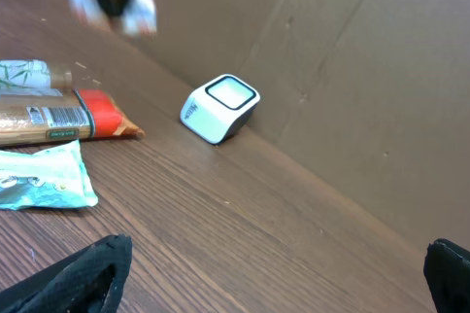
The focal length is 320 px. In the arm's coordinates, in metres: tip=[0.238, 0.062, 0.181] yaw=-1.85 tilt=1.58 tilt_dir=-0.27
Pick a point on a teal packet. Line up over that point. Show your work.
Teal packet: pixel (18, 181)
Spot straight below the gripper: below the image
Offset right in the image ~ -0.156 m
Offset up in the image ~ 0.148 m
Image right, in the arm's axes = (cos(yaw), sin(yaw)) = (cos(-1.85), sin(-1.85)) = (-0.276, -0.961)
Image up, in the arm's axes = (-sin(yaw), cos(yaw)) = (0.961, -0.276)
Move = offset right * image right + offset up * image up = -0.156 * (-0.276, -0.961) + 0.148 * (0.961, -0.276) = (0.185, 0.109) m
Goal = tip + move = (0.238, 0.062) + (0.185, 0.109) = (0.423, 0.171) m
Distance to move = sqrt(0.185**2 + 0.109**2) = 0.215 m
Lined up before the move (within 0.02 m)? 0.215 >= 0.02, so no
